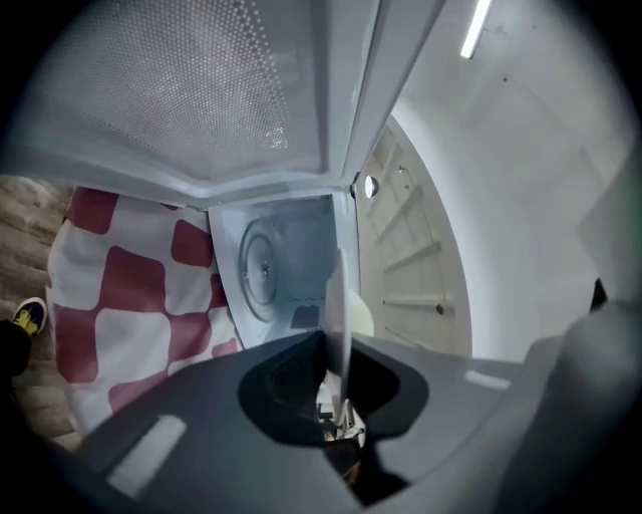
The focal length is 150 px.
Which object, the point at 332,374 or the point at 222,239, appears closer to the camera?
the point at 332,374

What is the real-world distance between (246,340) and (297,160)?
32.8 centimetres

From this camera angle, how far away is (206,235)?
0.228m

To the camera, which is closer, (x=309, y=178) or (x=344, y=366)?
(x=344, y=366)

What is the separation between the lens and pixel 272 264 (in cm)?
42.2

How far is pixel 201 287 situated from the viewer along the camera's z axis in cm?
20.5

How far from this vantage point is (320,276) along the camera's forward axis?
511 millimetres

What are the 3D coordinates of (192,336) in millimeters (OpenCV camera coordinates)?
(-192, 118, 165)

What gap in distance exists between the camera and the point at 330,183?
0.606 ft

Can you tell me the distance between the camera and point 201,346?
17.5cm

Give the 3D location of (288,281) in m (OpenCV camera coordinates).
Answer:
(-0.120, 0.085, 0.505)

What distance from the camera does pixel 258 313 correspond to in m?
0.301

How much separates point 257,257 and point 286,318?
0.626ft

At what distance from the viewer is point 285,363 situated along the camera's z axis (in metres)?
0.064

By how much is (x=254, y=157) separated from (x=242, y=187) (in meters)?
0.058

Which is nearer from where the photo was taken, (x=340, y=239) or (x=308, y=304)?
(x=340, y=239)

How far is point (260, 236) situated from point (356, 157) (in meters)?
0.300

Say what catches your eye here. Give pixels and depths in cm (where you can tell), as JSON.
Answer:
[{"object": "dish", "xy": [341, 291], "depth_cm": 9.2}, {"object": "glass turntable", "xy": [262, 269]}]
